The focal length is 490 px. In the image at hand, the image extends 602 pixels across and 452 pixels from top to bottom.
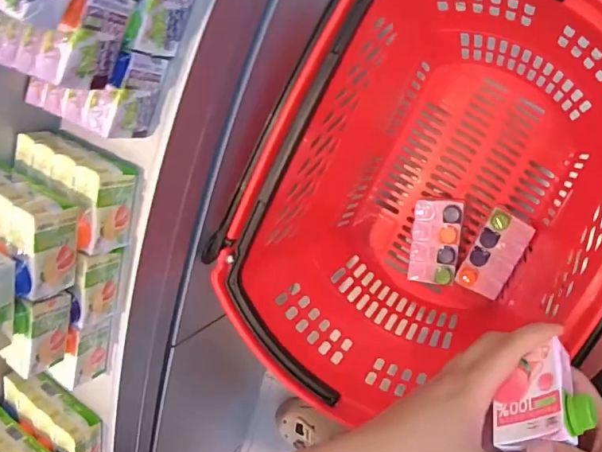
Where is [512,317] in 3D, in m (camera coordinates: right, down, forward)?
(0.300, 0.130, 0.648)

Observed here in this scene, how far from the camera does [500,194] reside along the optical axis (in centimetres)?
73.3

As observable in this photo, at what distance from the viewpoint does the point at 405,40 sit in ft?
1.803

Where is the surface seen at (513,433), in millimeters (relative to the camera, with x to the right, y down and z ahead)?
(128, 127, 262)

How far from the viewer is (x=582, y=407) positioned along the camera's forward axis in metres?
0.245

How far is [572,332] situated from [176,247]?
0.392 meters

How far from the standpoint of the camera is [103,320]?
1.464 ft

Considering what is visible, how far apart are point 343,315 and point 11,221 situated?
0.434m

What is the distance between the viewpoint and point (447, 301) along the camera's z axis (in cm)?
76.9

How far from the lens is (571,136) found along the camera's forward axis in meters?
0.677

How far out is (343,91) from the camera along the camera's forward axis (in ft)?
1.687

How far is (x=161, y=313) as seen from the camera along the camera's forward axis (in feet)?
1.655

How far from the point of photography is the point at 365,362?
57.3 centimetres

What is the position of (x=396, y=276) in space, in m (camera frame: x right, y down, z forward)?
(0.155, 0.082, 0.787)
